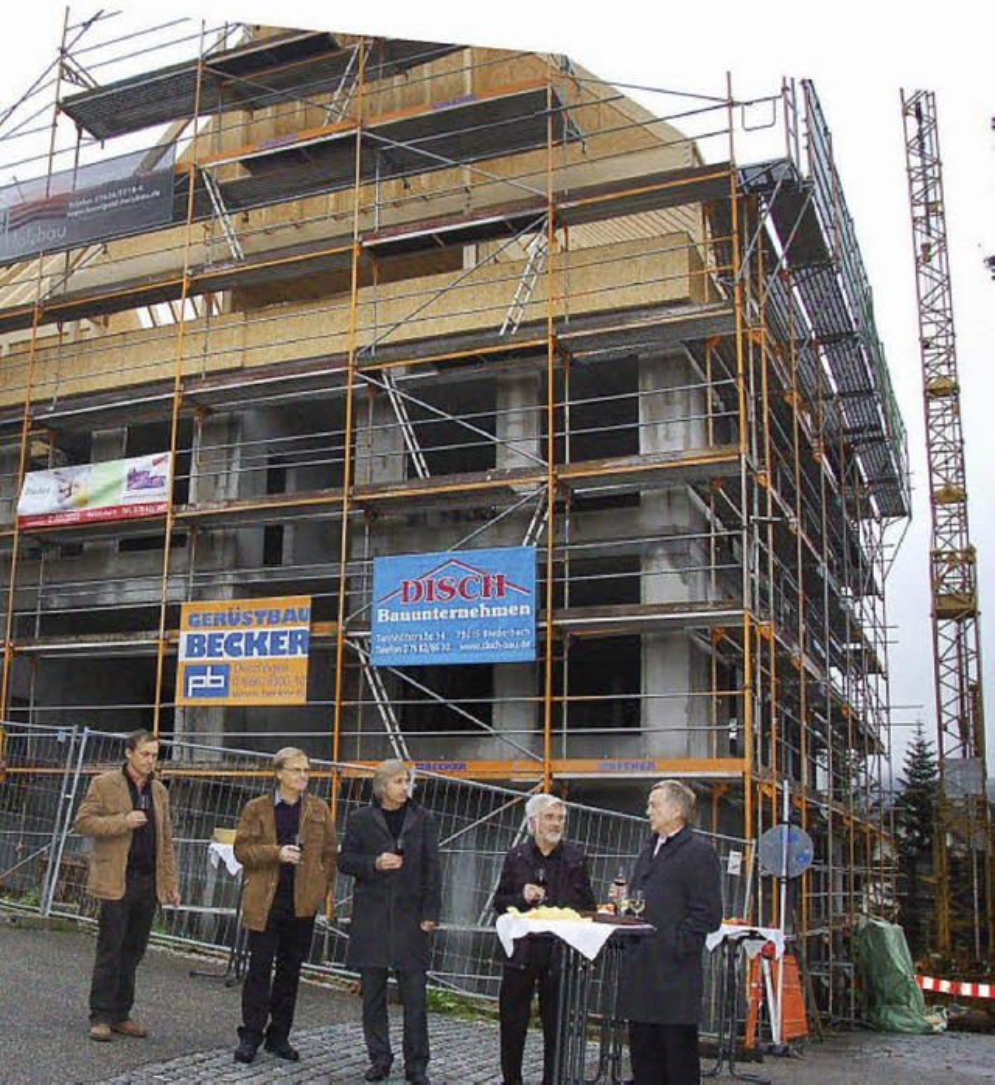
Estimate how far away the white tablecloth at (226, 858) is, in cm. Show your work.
Opposite edges: (231, 843), (231, 877)
True span ~ 27.4 cm
Span in the image = 877 - 843 = 34 px
Focal length ~ 1320 px
Distance = focal length * true span / span in the image = 1320 * 27.4 / 34 = 1063.8 cm
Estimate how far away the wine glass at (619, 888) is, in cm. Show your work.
Opposite edges: (621, 868), (616, 914)
True span ~ 23.9 cm
Span in the image = sqrt((621 - 616)**2 + (914 - 868)**2) = 46 px
Distance = focal length * true span / span in the image = 1320 * 23.9 / 46 = 685.8 cm
